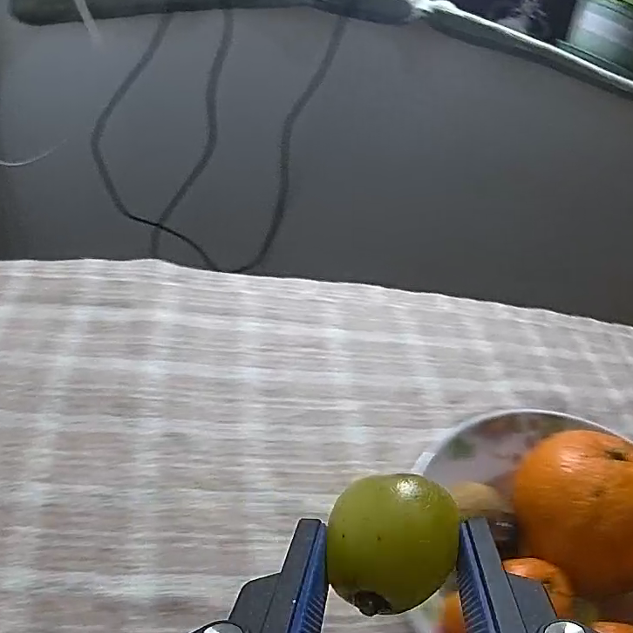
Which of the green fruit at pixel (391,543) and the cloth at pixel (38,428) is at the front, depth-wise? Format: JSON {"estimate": "green fruit"}
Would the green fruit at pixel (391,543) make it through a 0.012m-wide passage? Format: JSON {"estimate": false}
